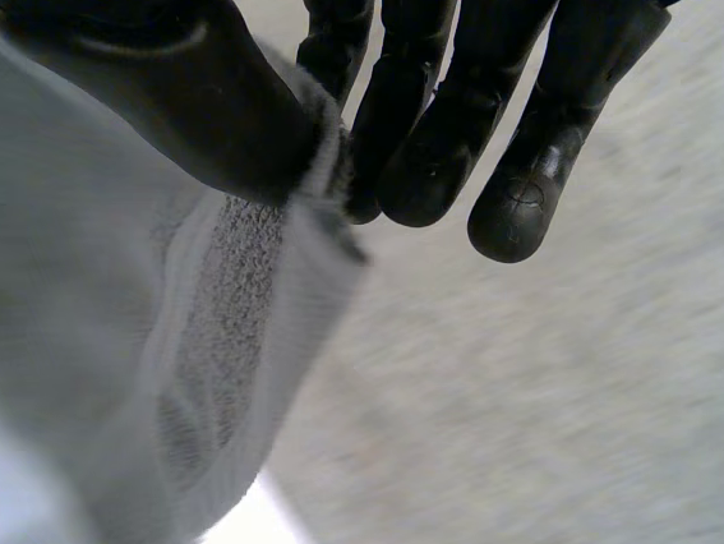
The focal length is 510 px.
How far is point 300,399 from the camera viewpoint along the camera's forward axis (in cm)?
63.2

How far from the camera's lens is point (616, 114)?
551 millimetres

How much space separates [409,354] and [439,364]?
0.123ft

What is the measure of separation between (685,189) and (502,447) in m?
0.34

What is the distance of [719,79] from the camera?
1.725 ft

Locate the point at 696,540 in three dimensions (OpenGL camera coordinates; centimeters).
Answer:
(34.5, -27.8, -53.0)

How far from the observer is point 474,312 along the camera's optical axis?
0.59 meters

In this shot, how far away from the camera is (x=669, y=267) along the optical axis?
1.765 feet

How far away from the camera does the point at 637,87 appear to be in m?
0.55

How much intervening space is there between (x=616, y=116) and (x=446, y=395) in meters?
0.36

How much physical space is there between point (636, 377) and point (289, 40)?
0.58 meters

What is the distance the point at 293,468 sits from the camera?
629 mm

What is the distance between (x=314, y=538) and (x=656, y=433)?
0.41m

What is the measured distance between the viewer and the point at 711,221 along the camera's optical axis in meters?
0.53

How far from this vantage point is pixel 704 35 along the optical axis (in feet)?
1.74

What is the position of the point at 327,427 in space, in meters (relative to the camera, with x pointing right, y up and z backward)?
(-0.043, -0.191, -0.622)

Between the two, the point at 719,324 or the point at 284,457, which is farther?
the point at 284,457

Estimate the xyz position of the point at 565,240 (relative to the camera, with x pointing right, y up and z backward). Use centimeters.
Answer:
(22.6, 3.5, -56.4)

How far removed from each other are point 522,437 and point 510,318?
134 mm

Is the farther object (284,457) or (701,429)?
(284,457)
